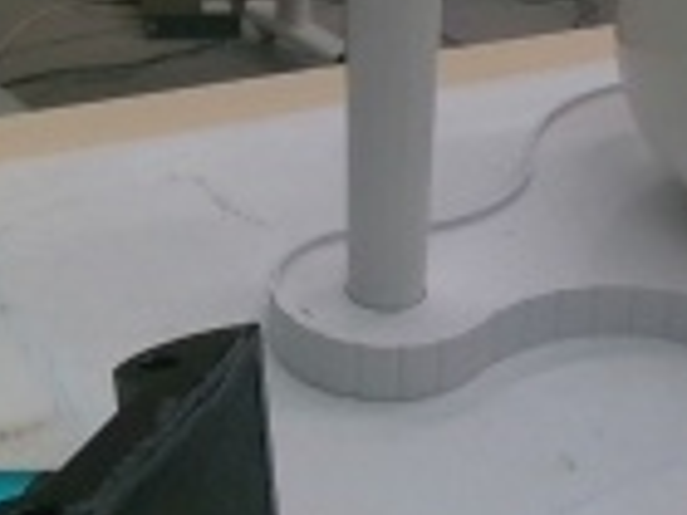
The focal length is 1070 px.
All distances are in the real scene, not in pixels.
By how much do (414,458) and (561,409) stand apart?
0.134 feet

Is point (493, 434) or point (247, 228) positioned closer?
point (493, 434)

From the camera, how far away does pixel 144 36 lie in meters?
2.146

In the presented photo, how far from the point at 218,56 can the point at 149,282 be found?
1.823 m

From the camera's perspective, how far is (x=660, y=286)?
0.904 feet

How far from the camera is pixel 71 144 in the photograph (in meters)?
0.367

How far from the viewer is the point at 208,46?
211.8 centimetres

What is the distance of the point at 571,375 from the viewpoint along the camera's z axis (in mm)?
265

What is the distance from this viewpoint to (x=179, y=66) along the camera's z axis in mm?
2037

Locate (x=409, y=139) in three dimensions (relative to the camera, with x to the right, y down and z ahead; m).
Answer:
(0.016, -0.026, 0.247)

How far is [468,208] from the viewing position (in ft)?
1.013

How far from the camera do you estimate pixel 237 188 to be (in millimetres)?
344

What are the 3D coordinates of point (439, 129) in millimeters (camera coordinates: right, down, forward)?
(33, -42, 362)

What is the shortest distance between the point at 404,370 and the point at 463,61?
0.715ft

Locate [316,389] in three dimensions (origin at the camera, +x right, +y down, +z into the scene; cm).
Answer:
(-0.6, 3.2, 26.0)

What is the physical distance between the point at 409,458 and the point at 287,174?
0.139 metres

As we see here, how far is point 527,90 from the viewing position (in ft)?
1.305

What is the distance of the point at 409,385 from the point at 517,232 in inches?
2.65

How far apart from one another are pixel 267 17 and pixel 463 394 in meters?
1.908
